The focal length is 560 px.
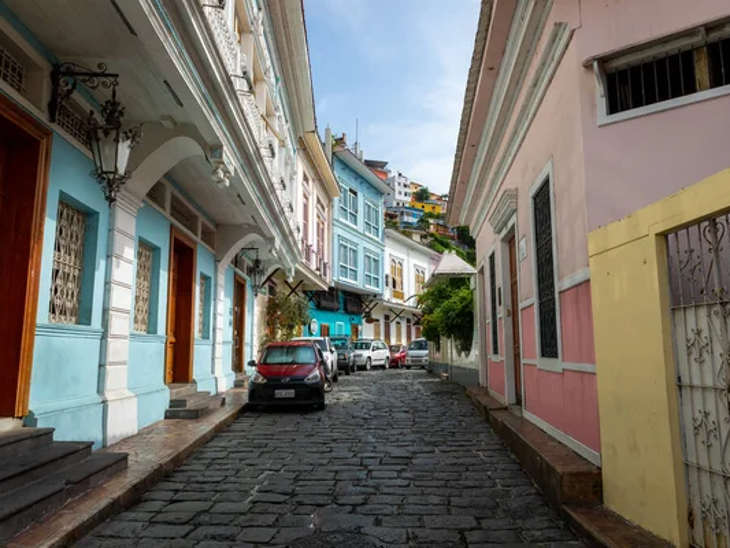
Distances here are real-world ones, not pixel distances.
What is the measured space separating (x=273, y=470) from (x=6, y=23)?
4.90m

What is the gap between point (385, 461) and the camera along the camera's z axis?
642cm

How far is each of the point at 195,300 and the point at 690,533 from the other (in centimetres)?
938

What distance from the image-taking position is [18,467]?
4.25m

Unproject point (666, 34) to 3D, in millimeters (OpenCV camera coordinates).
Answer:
(2477, -1965, 4569)

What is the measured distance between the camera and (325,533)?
4.06m

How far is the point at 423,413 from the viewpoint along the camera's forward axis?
10.4 meters

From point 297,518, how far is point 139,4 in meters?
4.22

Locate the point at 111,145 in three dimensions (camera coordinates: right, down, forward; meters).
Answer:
(-2.58, -1.31, 5.69)

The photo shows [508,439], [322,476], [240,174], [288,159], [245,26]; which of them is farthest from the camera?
[288,159]

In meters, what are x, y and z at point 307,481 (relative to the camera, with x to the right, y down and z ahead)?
(-0.57, 2.06, 5.53)

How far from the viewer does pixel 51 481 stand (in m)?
4.38

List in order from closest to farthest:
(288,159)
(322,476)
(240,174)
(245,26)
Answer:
1. (322,476)
2. (240,174)
3. (245,26)
4. (288,159)

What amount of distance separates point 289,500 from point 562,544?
7.51ft

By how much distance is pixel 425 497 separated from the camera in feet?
16.3

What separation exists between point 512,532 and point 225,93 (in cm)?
576

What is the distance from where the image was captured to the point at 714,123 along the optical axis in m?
4.34

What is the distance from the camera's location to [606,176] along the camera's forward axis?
4579 millimetres

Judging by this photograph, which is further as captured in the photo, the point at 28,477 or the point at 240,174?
the point at 240,174

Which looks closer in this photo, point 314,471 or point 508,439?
point 314,471

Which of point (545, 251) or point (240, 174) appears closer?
point (545, 251)

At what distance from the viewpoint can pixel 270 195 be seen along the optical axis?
1136 cm

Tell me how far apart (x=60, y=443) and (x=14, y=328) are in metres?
1.14
